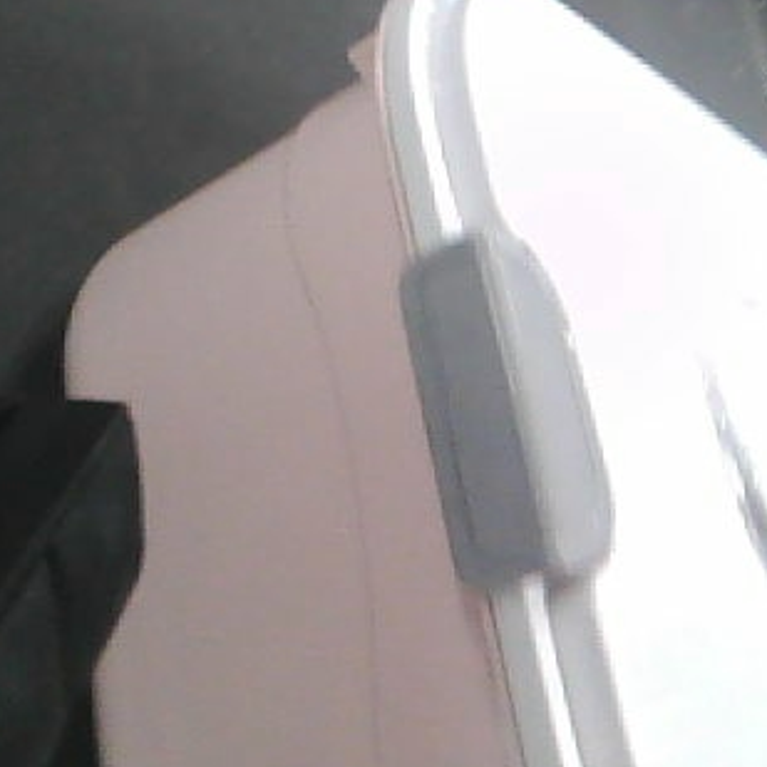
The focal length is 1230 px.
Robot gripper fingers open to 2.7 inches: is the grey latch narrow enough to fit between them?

yes

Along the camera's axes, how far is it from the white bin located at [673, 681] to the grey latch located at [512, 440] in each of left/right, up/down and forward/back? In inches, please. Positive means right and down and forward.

(-1.2, -1.8, -0.4)

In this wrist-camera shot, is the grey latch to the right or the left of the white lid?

left

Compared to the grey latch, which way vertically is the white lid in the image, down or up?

down

